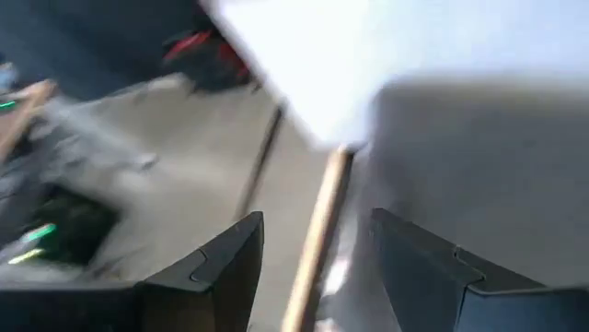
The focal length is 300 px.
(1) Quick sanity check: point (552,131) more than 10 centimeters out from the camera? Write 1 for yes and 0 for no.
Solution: 1
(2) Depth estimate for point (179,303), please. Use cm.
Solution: 3.9 centimeters.
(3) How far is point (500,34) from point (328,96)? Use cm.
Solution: 11.5 centimeters.
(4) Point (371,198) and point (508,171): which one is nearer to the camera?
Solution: Point (508,171).
